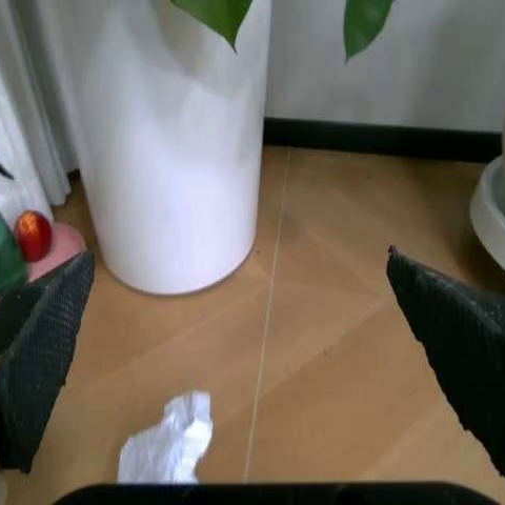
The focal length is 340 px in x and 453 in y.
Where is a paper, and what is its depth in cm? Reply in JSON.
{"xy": [163, 452], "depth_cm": 40.3}
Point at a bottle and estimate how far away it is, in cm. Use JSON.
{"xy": [2, 263], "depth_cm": 62.4}
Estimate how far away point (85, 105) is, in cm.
49.9
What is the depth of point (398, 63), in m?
0.811
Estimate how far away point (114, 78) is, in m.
0.451
